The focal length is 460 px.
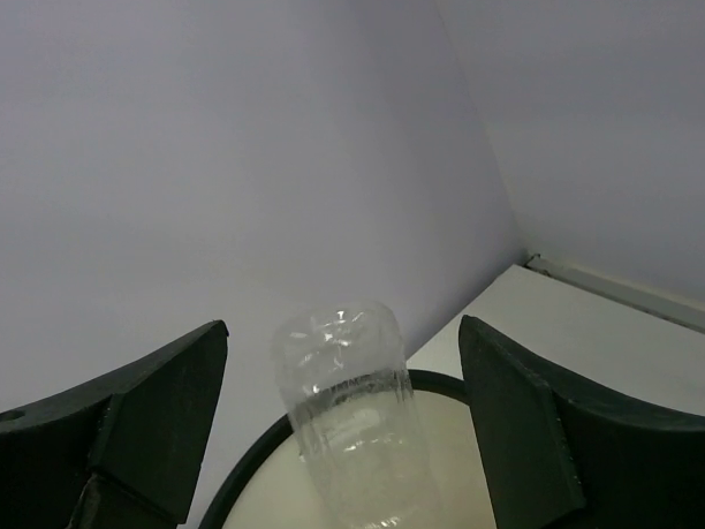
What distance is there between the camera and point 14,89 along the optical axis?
0.374m

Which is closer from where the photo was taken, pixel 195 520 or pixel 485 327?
pixel 485 327

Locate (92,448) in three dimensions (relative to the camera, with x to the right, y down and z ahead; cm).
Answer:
(-4.3, 3.1, 7.5)

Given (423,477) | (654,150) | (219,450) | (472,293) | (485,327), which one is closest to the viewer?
(485,327)

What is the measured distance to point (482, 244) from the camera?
25.54 inches

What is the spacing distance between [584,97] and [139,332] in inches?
19.90

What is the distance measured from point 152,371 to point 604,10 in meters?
0.439

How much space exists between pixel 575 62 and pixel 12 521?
0.498 meters

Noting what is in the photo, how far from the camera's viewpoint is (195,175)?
0.455m

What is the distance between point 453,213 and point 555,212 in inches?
5.10

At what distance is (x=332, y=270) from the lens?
0.553 m

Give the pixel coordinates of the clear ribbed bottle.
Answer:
(354, 424)

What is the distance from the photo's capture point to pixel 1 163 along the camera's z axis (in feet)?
1.258

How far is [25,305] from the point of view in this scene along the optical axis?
420 millimetres

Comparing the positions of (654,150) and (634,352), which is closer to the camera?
(654,150)

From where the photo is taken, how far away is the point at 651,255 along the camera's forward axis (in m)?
0.494

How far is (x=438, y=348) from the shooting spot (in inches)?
24.02

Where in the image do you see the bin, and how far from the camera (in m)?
(448,454), 0.243 m

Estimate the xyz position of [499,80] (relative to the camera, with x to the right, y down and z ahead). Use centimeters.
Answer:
(16.6, -20.9, 51.4)
